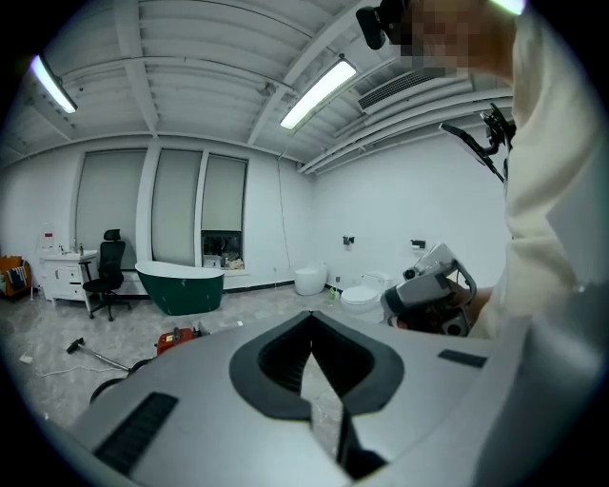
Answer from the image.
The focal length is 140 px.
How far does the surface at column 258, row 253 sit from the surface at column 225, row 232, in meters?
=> roughly 0.718 m
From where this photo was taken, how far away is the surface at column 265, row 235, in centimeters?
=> roughly 269.5 cm
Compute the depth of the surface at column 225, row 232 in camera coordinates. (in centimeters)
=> roughly 244.5 cm
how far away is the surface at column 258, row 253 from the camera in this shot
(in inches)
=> roughly 104.0 in
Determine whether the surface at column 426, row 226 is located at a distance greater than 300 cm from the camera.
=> no
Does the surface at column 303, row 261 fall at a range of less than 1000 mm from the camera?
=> no
